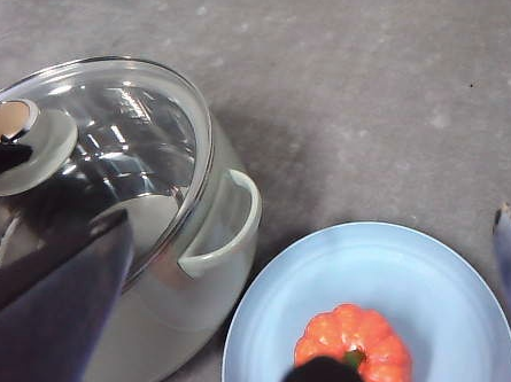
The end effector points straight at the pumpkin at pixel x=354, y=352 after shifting 1.0 inches to the right and 7.0 inches down.
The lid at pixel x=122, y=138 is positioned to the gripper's left.
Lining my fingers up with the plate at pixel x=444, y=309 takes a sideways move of 3.8 inches to the right.
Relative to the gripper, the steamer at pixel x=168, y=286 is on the left.
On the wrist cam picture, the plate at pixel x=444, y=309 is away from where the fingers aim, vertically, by 7.7 inches down.
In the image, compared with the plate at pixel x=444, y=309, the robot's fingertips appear higher.
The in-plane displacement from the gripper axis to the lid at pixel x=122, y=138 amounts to 6.6 inches to the left and 4.1 inches down.
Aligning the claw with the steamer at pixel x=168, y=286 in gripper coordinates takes 3.5 inches to the left and 5.3 inches down.
